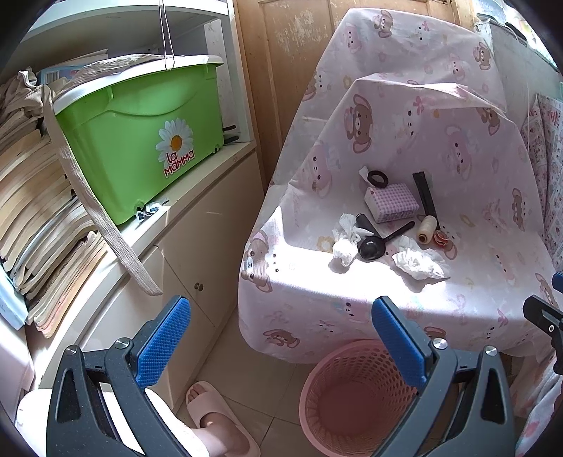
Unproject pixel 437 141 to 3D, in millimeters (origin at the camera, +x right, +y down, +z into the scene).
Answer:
(251, -150, 254)

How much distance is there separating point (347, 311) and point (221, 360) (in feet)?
1.654

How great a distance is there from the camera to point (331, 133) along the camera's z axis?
11.90 inches

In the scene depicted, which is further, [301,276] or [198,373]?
[198,373]

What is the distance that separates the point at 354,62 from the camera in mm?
348

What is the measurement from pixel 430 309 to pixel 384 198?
6.64 inches

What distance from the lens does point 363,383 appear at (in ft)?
1.464

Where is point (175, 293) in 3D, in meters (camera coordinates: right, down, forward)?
(-0.220, 0.122, 0.403)

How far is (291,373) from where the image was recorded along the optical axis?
20.08 inches

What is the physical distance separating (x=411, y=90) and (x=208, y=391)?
771 mm

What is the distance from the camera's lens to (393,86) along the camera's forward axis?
0.234 meters

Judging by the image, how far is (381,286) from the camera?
21.5cm

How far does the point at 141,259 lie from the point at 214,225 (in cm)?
21.3

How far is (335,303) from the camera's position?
21.8cm

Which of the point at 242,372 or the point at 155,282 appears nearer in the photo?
the point at 155,282

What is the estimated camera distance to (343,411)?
0.398m

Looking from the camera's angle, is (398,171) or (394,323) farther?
(398,171)

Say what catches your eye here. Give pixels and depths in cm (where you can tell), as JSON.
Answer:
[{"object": "green bin", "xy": [141, 141], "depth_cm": 30.7}, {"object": "pink mesh bin", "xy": [347, 397]}]
